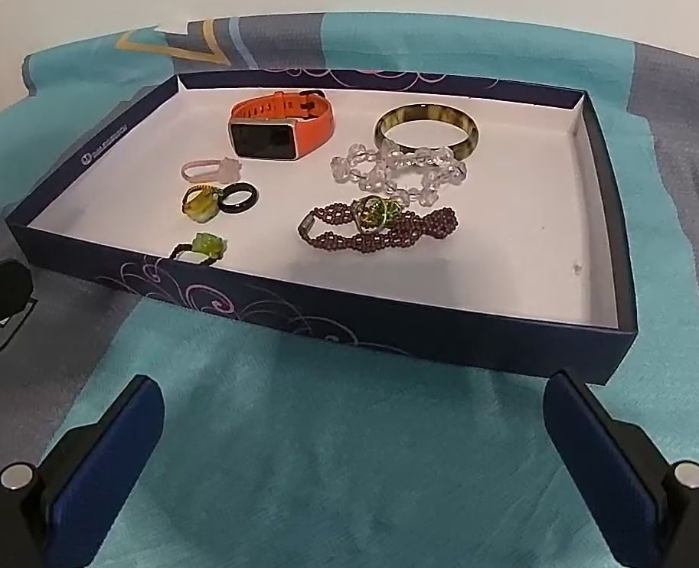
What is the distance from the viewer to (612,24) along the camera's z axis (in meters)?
0.279

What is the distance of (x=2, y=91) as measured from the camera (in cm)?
55.3

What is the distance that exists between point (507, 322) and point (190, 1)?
1.390 feet

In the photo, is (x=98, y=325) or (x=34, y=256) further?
(x=34, y=256)

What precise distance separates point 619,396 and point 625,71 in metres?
0.268

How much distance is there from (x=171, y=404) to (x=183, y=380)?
0.011 m

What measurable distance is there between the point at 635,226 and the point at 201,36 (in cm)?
39.2

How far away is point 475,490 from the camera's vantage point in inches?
5.24

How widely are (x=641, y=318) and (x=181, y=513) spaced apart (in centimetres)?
18.8

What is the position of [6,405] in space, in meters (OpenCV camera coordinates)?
(-0.153, 0.058, 0.164)

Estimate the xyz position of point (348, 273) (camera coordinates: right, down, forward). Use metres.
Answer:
(0.000, -0.004, 0.200)

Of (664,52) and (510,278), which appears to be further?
(664,52)

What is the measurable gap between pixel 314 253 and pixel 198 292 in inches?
2.19

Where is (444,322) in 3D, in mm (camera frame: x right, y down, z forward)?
(30, 13, 148)

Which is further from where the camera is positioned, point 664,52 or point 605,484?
point 664,52

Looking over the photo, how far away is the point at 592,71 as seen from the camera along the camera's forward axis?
11.59 inches

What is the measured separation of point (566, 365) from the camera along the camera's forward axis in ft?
0.481

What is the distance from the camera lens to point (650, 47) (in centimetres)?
27.2

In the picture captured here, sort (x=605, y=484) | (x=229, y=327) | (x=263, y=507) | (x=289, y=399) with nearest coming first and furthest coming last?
(x=605, y=484), (x=263, y=507), (x=289, y=399), (x=229, y=327)

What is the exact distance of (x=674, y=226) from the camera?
0.651 ft

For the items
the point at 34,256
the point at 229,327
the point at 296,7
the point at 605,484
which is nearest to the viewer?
the point at 605,484

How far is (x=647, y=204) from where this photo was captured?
21.2 cm

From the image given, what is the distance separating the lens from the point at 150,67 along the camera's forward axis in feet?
1.379
